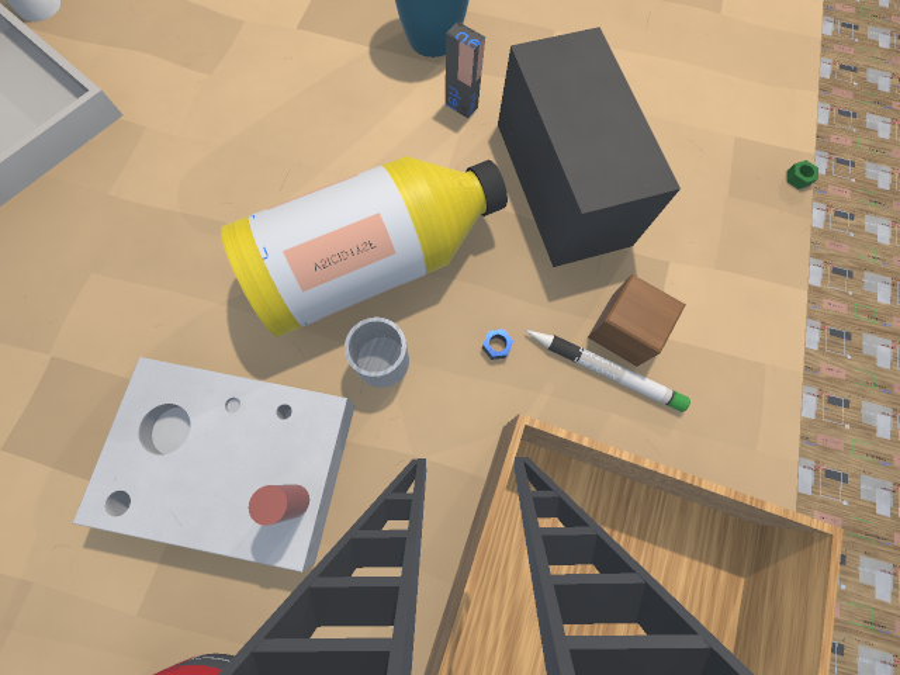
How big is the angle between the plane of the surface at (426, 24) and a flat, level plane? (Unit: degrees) 81
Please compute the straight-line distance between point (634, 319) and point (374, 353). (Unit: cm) 15.1
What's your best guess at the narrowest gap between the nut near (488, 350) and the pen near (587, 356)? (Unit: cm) 1.1
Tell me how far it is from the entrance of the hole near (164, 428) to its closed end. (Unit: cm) 1.2
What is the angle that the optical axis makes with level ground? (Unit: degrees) 73
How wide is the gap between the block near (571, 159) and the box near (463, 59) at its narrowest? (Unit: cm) 2.0
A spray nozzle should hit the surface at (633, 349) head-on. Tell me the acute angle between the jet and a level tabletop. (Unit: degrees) 0
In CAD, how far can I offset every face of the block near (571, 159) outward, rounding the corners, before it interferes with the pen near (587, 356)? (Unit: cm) 4.8
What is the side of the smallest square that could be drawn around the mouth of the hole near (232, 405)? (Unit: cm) 0.8
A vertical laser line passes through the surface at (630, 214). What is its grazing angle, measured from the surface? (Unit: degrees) 0
